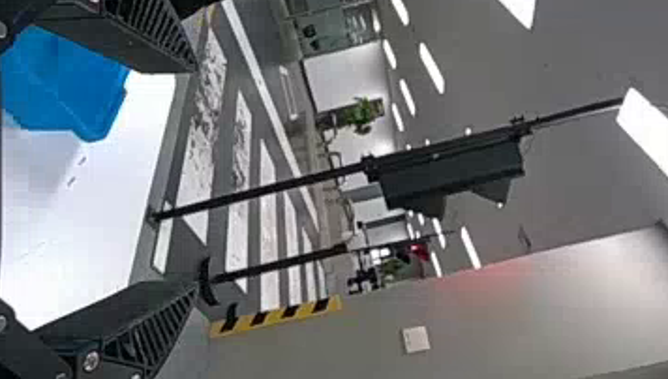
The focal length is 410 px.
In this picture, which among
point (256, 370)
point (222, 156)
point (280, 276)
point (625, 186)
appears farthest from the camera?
point (280, 276)

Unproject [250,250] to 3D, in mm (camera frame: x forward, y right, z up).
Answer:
(3576, -724, -528)

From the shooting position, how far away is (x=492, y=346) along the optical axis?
206.2 centimetres

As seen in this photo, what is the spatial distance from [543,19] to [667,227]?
1.747 metres

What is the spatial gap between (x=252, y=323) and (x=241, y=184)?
157.4 cm

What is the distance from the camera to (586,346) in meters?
1.964

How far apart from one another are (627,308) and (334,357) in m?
1.515

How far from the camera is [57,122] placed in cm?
40.7

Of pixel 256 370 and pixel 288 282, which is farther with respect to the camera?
pixel 288 282

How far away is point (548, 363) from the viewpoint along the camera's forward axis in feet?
6.414

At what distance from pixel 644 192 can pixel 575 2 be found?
4.268 ft

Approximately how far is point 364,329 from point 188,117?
186.1 centimetres

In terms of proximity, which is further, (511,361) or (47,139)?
(511,361)

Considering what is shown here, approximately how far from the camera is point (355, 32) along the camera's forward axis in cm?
672.2

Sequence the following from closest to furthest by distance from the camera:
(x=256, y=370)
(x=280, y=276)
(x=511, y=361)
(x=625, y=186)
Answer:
(x=511, y=361) → (x=256, y=370) → (x=625, y=186) → (x=280, y=276)

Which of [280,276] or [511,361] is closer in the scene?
[511,361]

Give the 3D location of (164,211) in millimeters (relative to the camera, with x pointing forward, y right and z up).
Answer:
(2089, -863, -109)

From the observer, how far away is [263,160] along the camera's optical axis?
4.751 meters

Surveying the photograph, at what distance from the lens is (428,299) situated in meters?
2.302

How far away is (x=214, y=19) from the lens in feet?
13.566

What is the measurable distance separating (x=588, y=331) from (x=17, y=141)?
2.363 meters

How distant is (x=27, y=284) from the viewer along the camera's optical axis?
0.400 meters

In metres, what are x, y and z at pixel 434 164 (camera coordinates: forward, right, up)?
(2.029, 0.503, 0.128)
